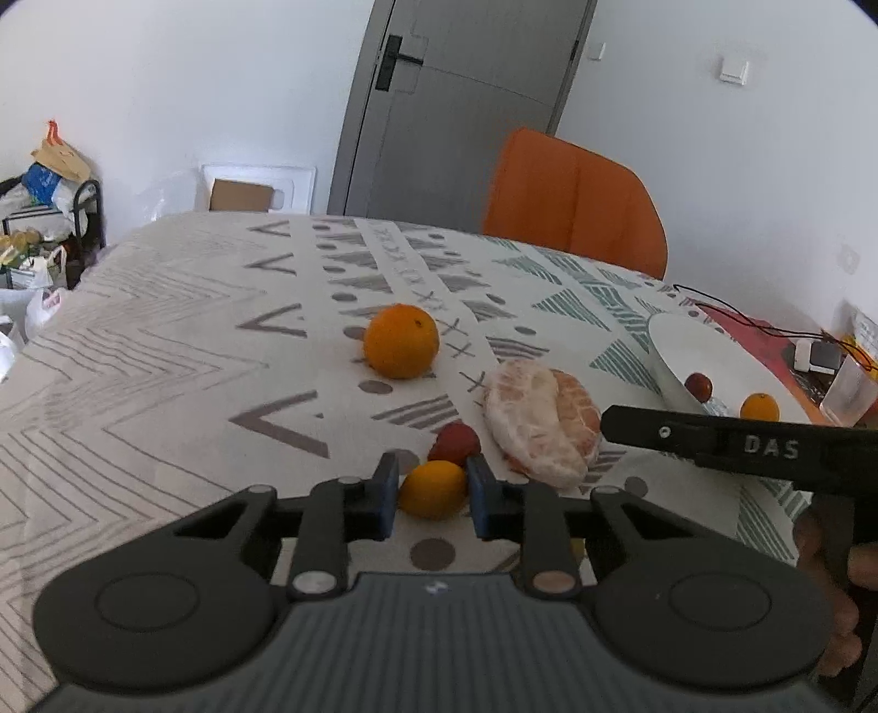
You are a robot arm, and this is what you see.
The red fruit is at a depth of 17.3 centimeters.
The small orange kumquat sits 13.6 centimeters from the camera.
Of the grey door and the whole orange, the one nearer the lens is the whole orange.
